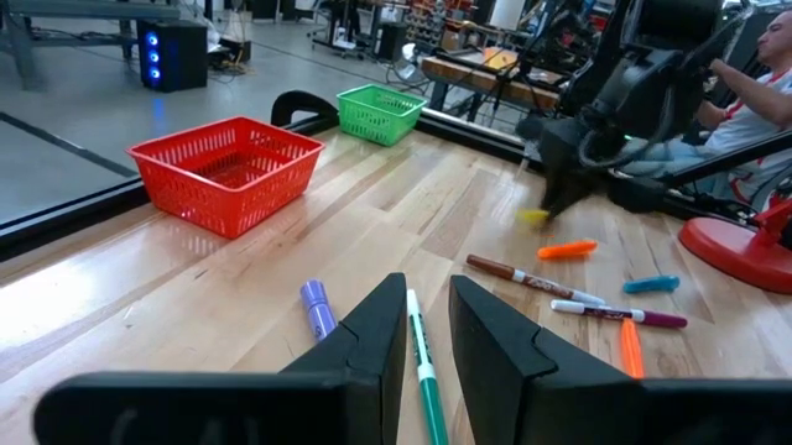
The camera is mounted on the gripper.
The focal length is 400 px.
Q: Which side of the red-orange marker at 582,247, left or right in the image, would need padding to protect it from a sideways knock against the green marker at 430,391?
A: left
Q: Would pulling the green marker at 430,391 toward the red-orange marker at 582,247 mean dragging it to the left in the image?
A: no
